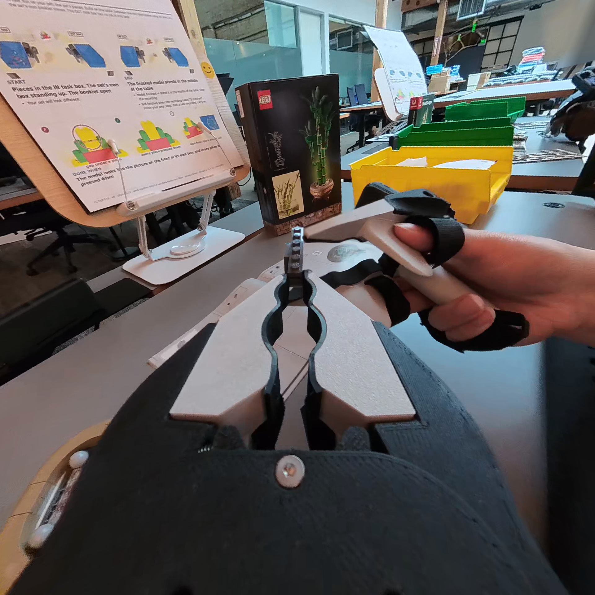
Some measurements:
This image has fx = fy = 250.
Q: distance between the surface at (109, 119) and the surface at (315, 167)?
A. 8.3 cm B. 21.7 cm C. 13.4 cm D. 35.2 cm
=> D. 35.2 cm
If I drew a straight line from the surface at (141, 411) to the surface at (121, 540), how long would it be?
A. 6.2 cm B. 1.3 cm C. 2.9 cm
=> C. 2.9 cm
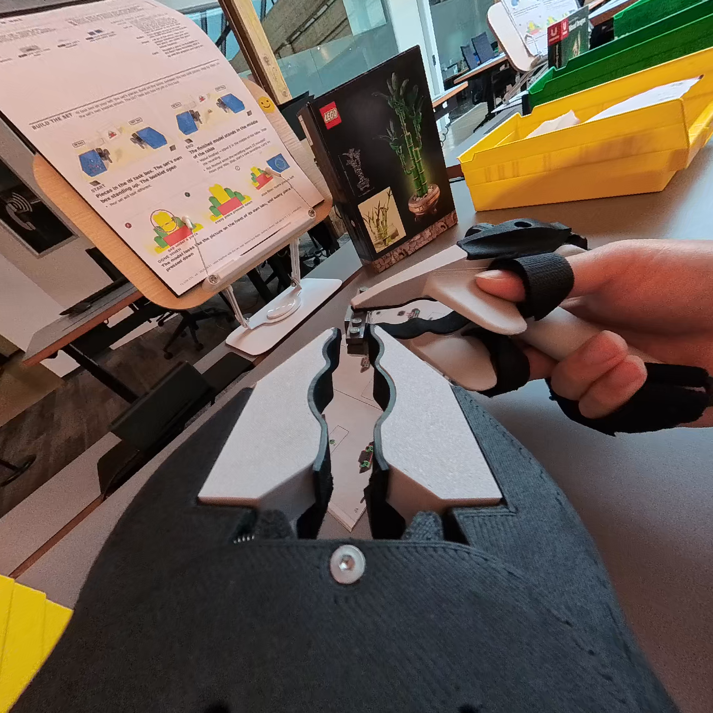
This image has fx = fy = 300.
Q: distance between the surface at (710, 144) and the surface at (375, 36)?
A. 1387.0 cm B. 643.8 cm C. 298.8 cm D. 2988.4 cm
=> B. 643.8 cm
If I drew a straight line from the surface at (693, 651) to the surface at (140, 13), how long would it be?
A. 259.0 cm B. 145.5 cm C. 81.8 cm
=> C. 81.8 cm
